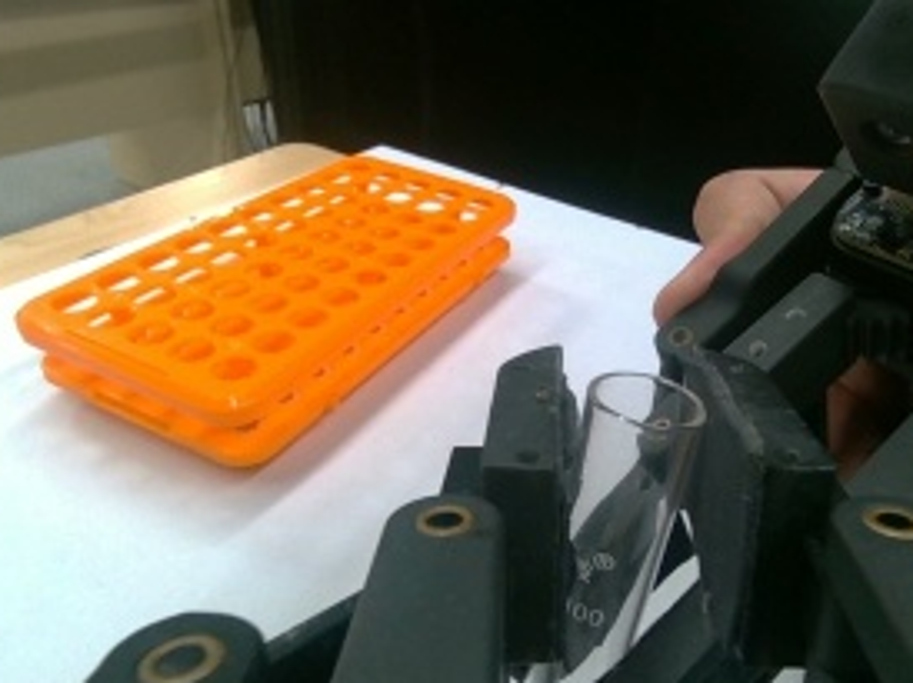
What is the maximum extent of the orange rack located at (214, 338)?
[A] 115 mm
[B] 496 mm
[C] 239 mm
C
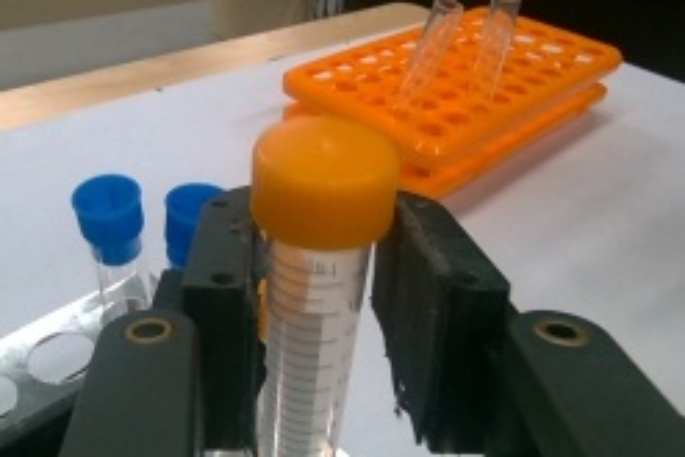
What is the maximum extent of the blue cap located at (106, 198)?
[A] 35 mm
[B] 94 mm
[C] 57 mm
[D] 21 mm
D
